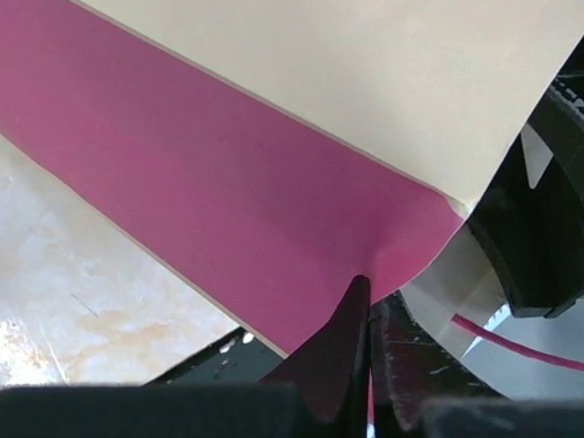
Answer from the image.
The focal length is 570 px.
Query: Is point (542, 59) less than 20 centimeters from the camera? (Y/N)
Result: Y
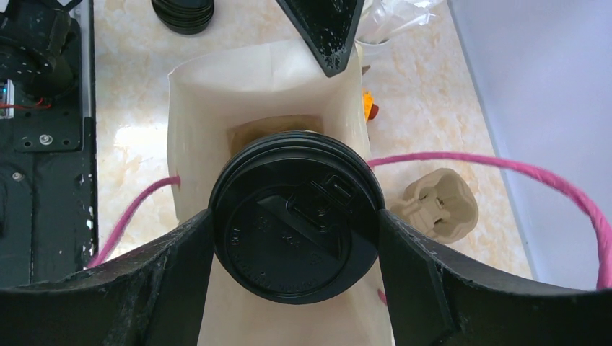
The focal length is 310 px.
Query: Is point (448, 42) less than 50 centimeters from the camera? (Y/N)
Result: N
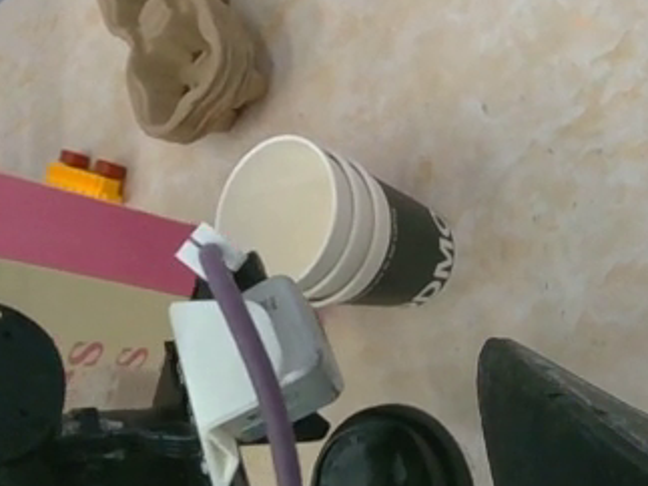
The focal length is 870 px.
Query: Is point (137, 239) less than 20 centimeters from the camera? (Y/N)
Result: N
